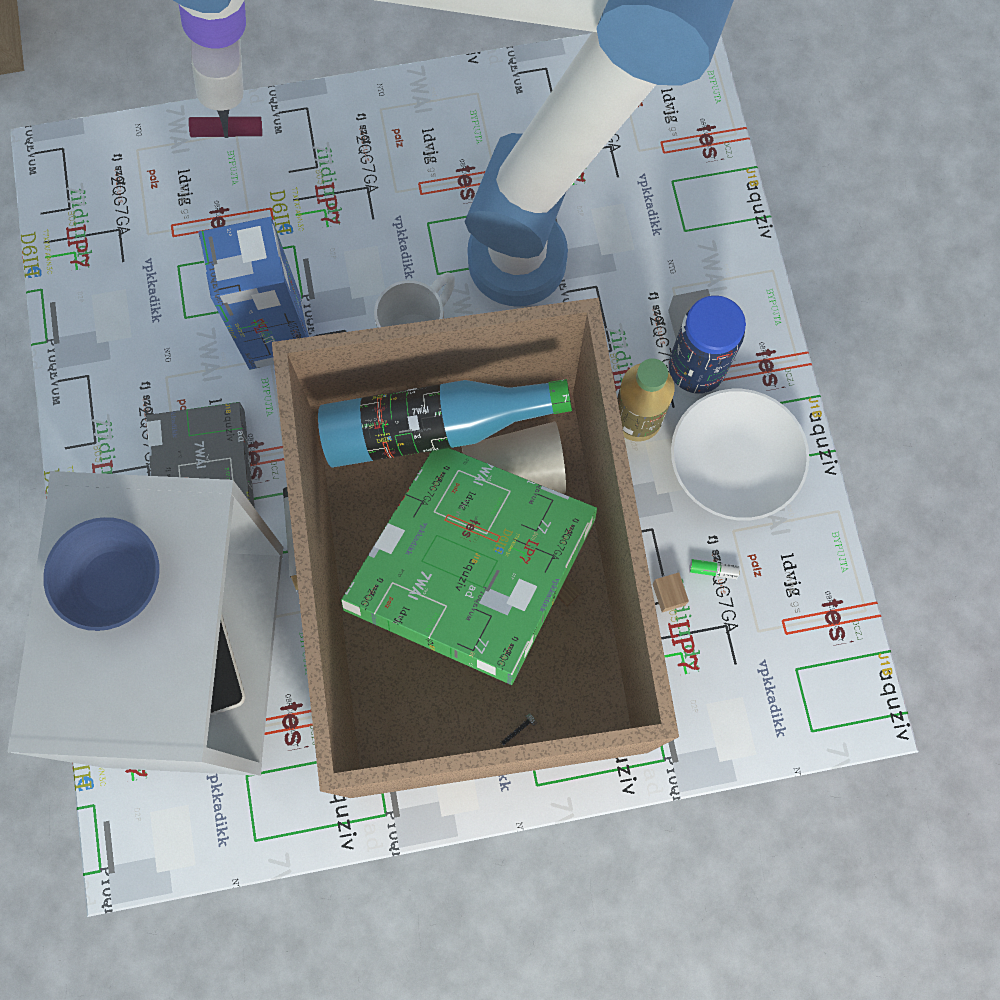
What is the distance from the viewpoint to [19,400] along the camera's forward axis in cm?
206.1

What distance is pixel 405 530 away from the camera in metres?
1.11

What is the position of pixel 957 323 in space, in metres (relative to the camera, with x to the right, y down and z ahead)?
(0.787, -0.304, 2.103)

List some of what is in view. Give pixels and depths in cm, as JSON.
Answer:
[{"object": "bolt", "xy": [523, 725], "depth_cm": 122.3}, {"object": "box", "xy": [471, 562], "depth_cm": 109.6}]

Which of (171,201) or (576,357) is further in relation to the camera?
(171,201)

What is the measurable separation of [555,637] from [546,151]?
1.585ft

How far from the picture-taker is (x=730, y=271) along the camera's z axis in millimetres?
1366

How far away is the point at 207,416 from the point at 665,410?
0.48 meters

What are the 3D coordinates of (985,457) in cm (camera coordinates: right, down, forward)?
(81.0, -7.1, 204.0)

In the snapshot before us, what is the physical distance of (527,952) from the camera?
1.83 meters

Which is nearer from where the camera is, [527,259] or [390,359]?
[390,359]

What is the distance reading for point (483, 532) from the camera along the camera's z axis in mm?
1112

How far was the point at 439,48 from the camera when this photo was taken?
2242 millimetres

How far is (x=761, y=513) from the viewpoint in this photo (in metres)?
1.26

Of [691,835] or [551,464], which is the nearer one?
[551,464]

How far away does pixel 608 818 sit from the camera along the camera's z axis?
1886mm

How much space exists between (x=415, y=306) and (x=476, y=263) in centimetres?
8.1

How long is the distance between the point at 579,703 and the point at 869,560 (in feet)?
3.03
